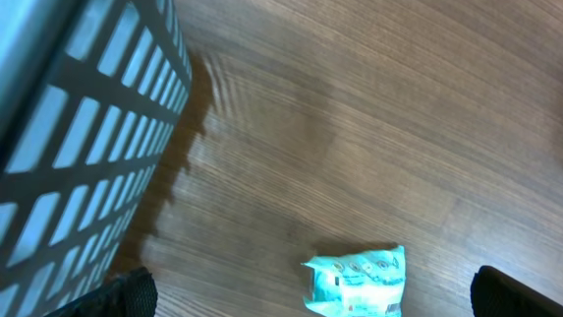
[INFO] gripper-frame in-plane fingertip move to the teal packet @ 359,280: Right 4.4 cm, then down 16.4 cm
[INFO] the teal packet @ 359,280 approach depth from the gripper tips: 16.6 cm
